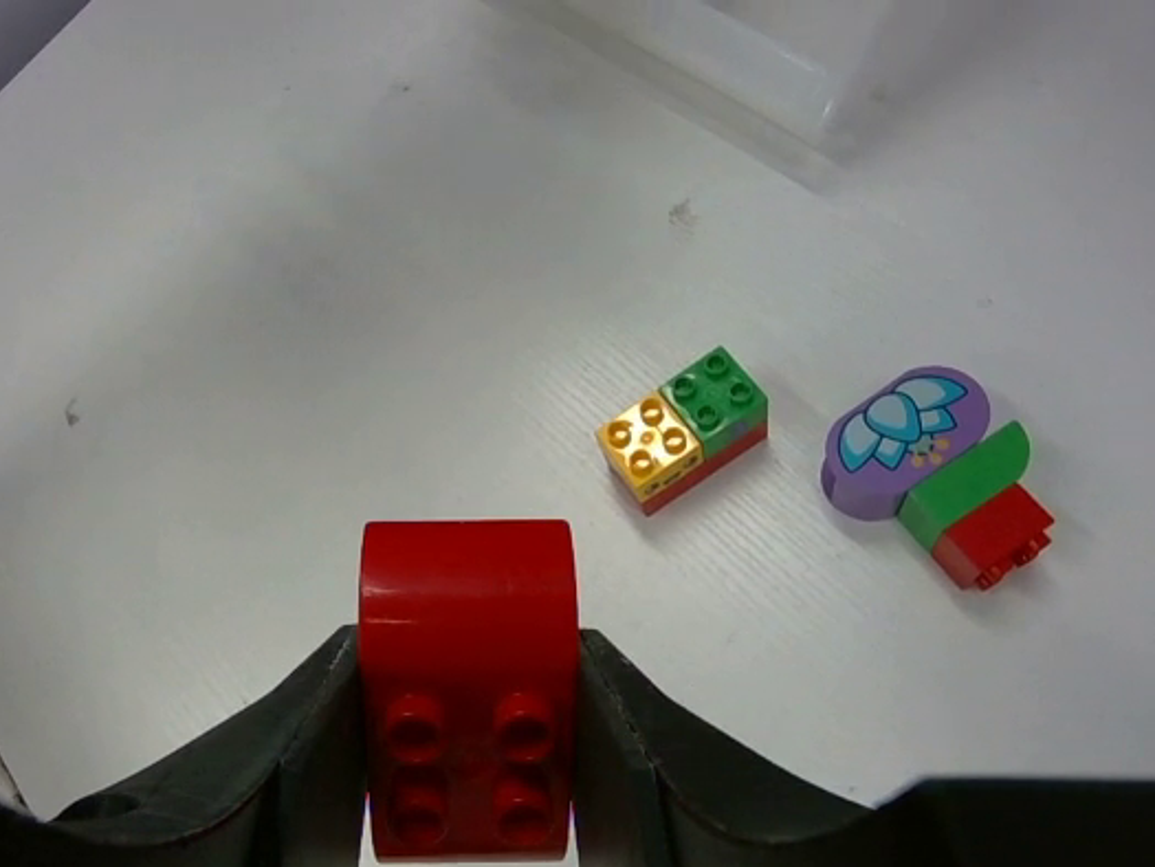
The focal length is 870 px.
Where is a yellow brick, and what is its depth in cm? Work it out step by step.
Position in the image: (647, 445)
Endpoints: (627, 412), (673, 481)
Size in the image = sqrt((673 - 627)^2 + (481 - 412)^2) = 83 px
Real size ≈ 3.4 cm
Distance from the camera = focal length * real size / size in the image = 870 * 3.4 / 83 = 35.6 cm
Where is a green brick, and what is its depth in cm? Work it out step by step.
Position in the image: (711, 394)
Endpoints: (693, 363), (741, 434)
Size in the image = sqrt((741 - 693)^2 + (434 - 363)^2) = 86 px
Real size ≈ 3.5 cm
Distance from the camera = focal length * real size / size in the image = 870 * 3.5 / 86 = 35.4 cm
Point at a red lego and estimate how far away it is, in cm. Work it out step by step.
Position in the image: (467, 604)
Endpoints: (468, 522), (468, 857)
Size in the image = 857 - 522 = 335 px
Real size ≈ 5.2 cm
Distance from the camera = focal length * real size / size in the image = 870 * 5.2 / 335 = 13.5 cm
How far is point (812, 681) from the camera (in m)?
0.339
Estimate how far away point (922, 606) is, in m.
0.336
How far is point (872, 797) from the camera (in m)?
0.321
